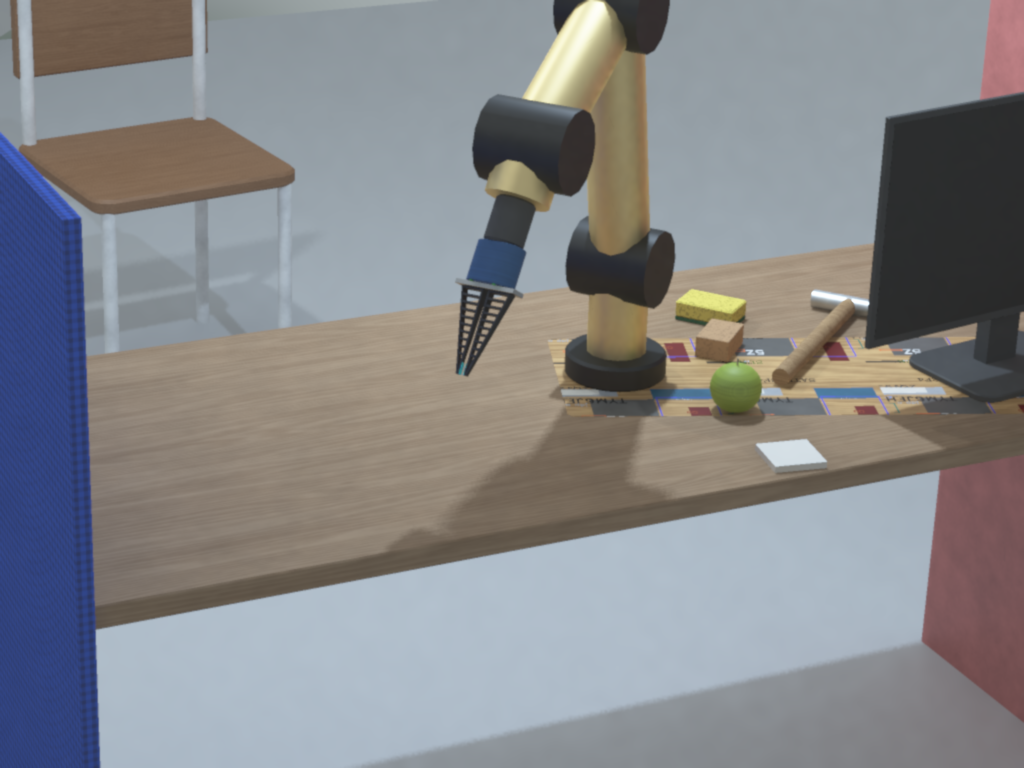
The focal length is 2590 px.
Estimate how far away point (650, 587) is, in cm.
452.8
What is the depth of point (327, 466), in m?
3.190
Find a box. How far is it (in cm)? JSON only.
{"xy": [719, 340], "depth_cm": 353.3}
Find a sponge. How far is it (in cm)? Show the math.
Pixel: (709, 308)
Endpoints: (676, 303), (744, 316)
Size in pixels = √((744 - 676)² + (316 - 303)²) = 69 px
Physical size ≈ 9.9 cm
Depth = focal length × physical size / size in pixels = 2590 × 9.9 / 69 = 371.6 cm
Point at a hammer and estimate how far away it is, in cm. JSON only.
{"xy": [821, 332], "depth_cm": 358.8}
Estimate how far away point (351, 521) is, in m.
3.052
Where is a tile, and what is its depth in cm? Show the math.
Pixel: (790, 456)
Endpoints: (762, 458), (819, 453)
Size in pixels = √((819 - 762)² + (458 - 453)²) = 57 px
Physical size ≈ 7.5 cm
Depth = focal length × physical size / size in pixels = 2590 × 7.5 / 57 = 340.8 cm
